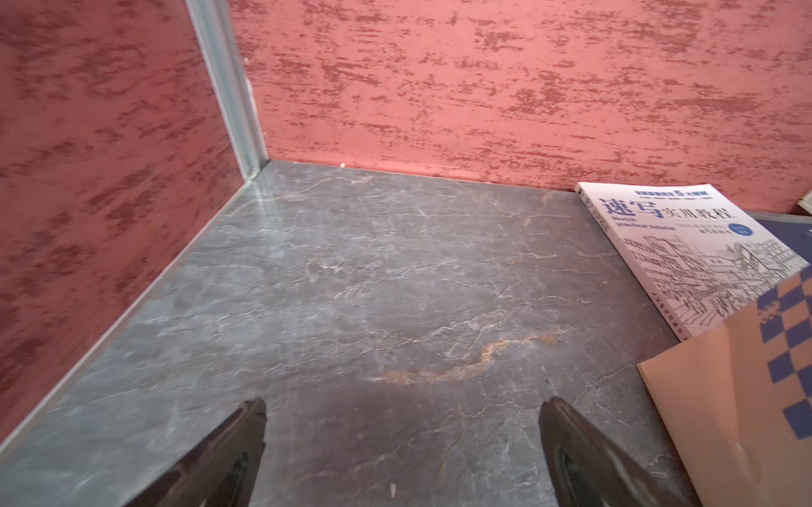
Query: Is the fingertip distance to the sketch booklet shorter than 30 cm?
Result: no
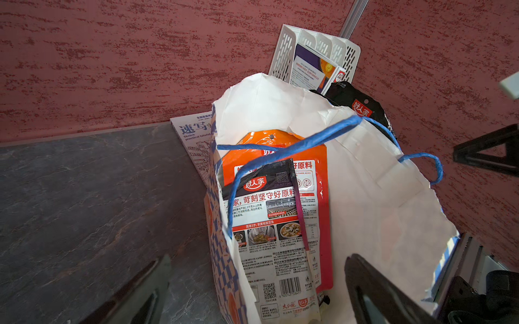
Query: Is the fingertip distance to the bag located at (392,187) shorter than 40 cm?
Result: yes
